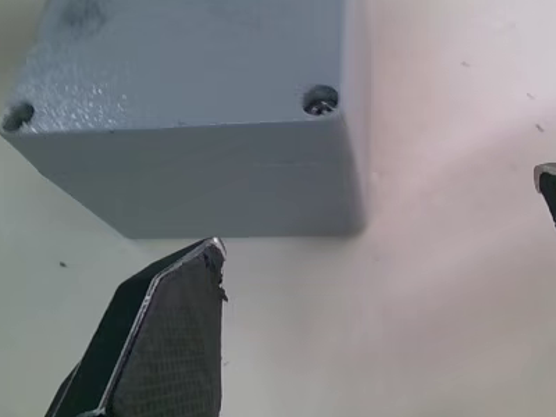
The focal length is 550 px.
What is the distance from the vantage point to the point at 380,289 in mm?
135

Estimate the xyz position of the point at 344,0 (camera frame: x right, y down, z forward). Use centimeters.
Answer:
(1.5, -4.6, 11.7)

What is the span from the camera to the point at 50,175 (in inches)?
5.16

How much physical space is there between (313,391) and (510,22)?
0.129 meters

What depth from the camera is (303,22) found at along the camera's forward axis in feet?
0.381

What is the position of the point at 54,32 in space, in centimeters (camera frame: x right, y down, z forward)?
(-5.2, -4.1, 13.0)

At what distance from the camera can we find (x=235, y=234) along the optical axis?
149mm

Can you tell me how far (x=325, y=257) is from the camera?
0.141 metres

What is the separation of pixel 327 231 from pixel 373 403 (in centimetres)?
4.4

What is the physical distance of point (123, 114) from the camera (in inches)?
4.47

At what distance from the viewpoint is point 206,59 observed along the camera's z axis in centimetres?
11.7

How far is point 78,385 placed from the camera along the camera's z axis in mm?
68

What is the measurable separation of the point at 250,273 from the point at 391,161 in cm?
4.9

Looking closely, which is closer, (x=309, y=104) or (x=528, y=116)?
(x=309, y=104)

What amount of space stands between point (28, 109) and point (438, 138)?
4.09 inches

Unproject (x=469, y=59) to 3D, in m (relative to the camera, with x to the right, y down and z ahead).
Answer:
(0.059, -0.047, 0.161)

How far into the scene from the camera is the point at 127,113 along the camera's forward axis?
0.372ft

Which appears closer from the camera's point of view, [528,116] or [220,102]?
[220,102]

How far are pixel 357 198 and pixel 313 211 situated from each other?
1.2cm
